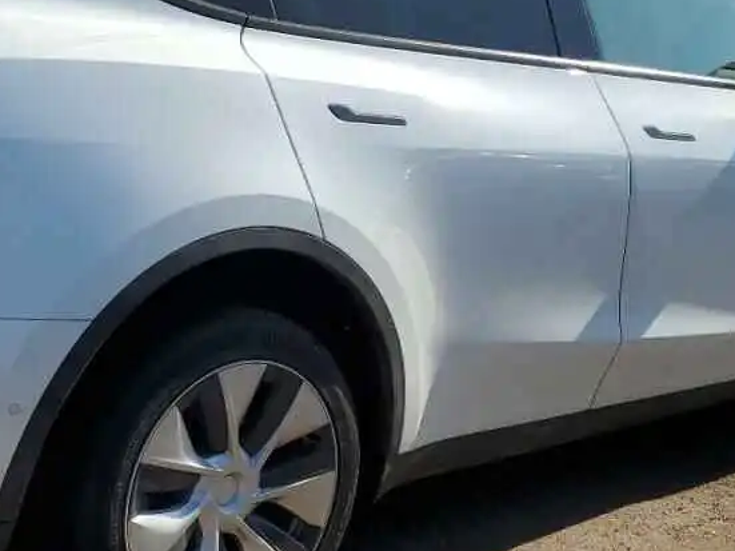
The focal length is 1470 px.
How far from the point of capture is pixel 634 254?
3913mm

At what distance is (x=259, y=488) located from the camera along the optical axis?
3101 mm

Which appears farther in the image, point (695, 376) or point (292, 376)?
point (695, 376)

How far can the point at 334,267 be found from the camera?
3.13 metres

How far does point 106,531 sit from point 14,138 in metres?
0.79

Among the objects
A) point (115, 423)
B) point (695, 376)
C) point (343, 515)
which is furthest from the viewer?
point (695, 376)

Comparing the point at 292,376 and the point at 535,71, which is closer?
the point at 292,376

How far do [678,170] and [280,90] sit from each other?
1.38 meters

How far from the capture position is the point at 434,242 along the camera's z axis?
132 inches

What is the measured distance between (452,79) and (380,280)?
56 cm

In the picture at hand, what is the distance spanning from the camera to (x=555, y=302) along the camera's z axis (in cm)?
372

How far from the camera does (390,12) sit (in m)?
3.46

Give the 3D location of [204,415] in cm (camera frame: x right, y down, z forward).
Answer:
(-33, 29, 298)

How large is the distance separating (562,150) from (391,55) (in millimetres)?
548

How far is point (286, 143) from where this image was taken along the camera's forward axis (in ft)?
10.0

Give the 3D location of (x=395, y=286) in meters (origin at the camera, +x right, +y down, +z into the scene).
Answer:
(0.06, 0.02, 3.27)

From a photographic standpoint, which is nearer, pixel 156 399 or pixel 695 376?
pixel 156 399

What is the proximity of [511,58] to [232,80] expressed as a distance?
94 cm

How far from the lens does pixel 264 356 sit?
10.0 feet

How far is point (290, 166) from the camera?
305 cm

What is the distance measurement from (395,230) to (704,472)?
6.27 ft

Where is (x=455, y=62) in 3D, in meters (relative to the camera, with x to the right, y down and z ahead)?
(0.21, -0.51, 3.53)

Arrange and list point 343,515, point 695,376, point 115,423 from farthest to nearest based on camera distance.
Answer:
point 695,376, point 343,515, point 115,423
